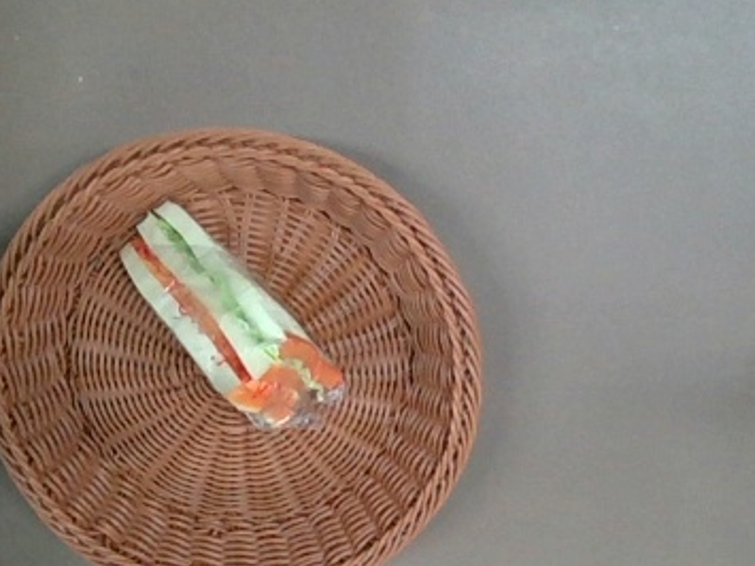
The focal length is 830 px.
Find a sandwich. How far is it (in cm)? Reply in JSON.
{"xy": [235, 320], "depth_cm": 43.1}
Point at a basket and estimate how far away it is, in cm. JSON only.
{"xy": [101, 467], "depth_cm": 52.9}
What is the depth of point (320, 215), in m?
0.495
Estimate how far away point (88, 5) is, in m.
0.479
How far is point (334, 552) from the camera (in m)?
0.522
